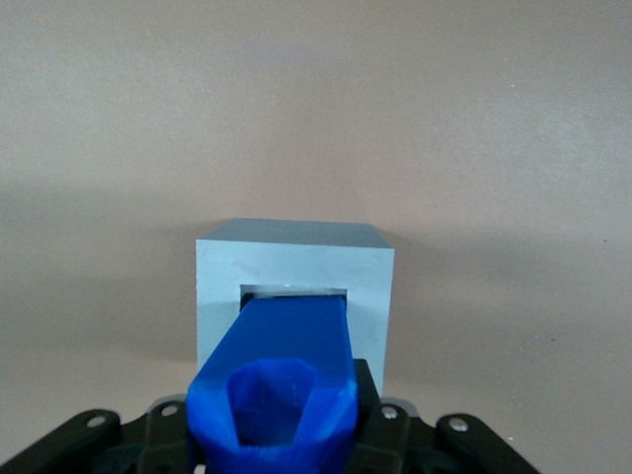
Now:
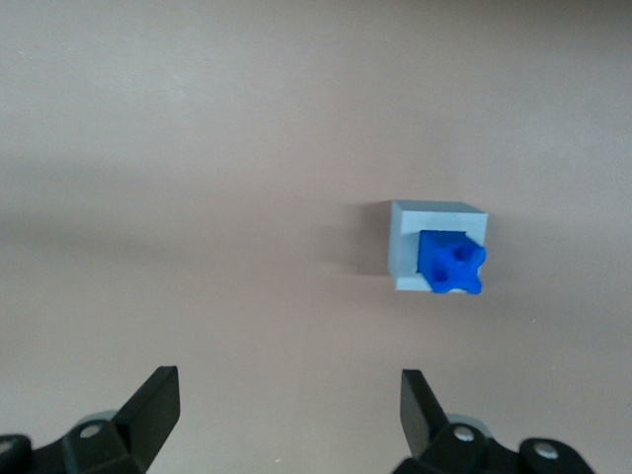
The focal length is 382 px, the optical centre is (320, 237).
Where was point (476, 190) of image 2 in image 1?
[392, 198]
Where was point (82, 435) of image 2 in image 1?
on the gripper
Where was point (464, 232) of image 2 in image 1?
[343, 293]
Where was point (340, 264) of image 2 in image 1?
[144, 342]
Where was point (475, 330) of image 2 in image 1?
hidden
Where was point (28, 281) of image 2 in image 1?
out of view
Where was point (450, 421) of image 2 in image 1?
on the gripper
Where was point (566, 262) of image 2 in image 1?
[563, 329]
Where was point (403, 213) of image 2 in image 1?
[201, 249]
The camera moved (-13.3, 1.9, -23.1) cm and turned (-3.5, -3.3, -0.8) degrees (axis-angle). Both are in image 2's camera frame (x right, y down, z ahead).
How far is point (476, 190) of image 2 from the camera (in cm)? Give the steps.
Same point in image 1: (392, 198)
Lens distortion: small
With the camera's turn undone = (392, 198) rotated by (3.5, 3.3, 0.8) degrees = (416, 175)
Disparity in x = 416 - 476 = -60 px
Pixels from centre = 416 - 320 = 96 px
Depth = (focal length × move right - pixels from centre × move ahead) / disparity = (382 × (-13.3) - 96 × (-23.1)) / (-60) = (-5080.6 - (-2217.6)) / (-60) = -2863 / (-60) = 47.7 cm
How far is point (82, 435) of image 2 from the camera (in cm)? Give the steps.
Same point in image 1: it moves with the camera, so can't triangulate
Estimated depth ≈ 9.3 cm
